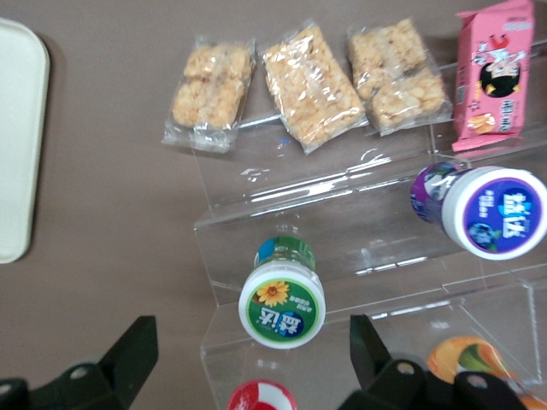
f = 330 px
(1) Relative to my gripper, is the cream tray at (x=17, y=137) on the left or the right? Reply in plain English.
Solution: Left for the cream tray at (x=17, y=137).
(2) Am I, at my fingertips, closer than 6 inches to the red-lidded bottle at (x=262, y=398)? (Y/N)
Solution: Y.
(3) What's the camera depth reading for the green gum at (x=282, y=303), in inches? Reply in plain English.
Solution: The green gum at (x=282, y=303) sits about 8.0 inches away.
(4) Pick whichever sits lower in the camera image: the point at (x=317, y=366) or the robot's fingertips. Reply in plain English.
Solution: In the camera image, the point at (x=317, y=366) appears lower than the robot's fingertips.
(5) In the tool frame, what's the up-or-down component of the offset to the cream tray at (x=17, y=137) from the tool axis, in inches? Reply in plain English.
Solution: Nudge it 4.0 inches up.
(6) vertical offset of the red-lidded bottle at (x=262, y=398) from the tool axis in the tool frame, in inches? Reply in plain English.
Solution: For the arm to point straight at the red-lidded bottle at (x=262, y=398), its up/down shift in the gripper frame is 3.3 inches down.
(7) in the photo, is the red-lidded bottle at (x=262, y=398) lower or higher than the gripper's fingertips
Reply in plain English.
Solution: The red-lidded bottle at (x=262, y=398) is lower in the photo.
